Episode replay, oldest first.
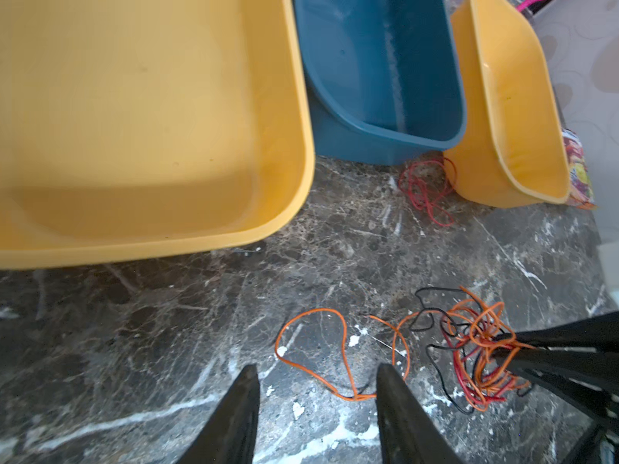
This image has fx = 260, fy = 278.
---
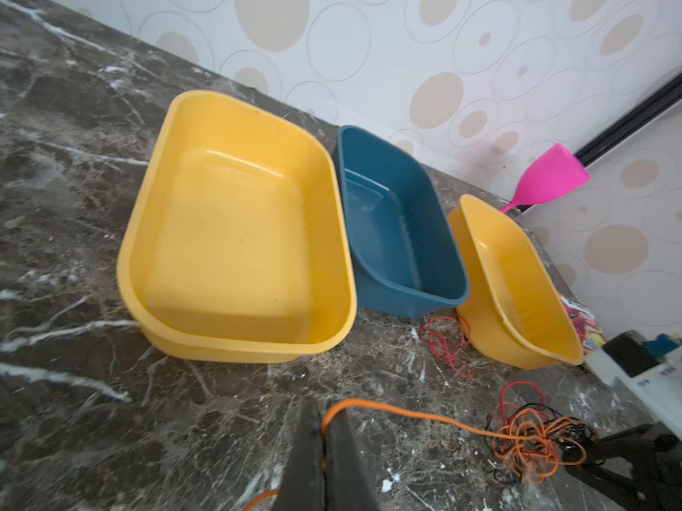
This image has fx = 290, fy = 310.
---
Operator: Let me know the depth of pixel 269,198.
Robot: About 12.9 inches.
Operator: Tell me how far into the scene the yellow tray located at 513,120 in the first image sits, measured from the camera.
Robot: About 14.2 inches.
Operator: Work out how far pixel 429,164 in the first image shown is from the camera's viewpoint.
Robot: About 11.6 inches.
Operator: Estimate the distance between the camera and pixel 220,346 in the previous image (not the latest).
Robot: About 6.7 inches.
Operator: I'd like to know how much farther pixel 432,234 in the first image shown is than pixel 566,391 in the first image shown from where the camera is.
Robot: About 3.9 inches.
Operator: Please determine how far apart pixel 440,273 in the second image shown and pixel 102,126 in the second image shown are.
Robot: About 15.7 inches.
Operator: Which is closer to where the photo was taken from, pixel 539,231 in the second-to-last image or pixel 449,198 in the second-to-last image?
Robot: Pixel 449,198 in the second-to-last image.
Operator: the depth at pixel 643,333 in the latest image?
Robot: About 24.5 inches.
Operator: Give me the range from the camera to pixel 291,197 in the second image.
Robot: About 13.7 inches.
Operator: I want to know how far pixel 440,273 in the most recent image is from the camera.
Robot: About 14.5 inches.
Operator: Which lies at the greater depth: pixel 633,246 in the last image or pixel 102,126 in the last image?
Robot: Pixel 633,246 in the last image.
